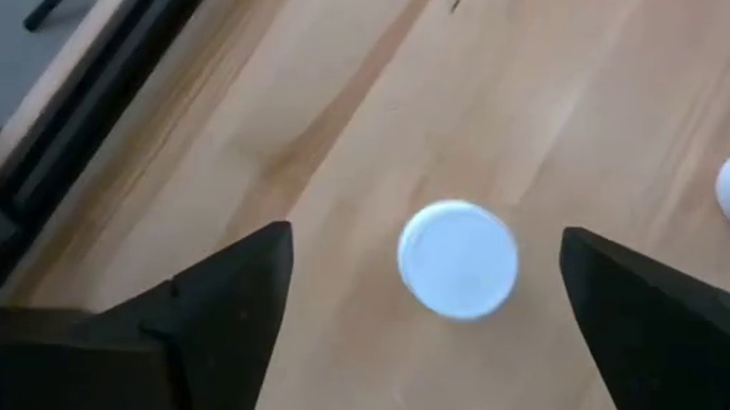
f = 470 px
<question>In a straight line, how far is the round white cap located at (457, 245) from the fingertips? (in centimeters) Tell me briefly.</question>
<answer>The distance separating the round white cap located at (457, 245) from the fingertips is 3.6 cm.</answer>
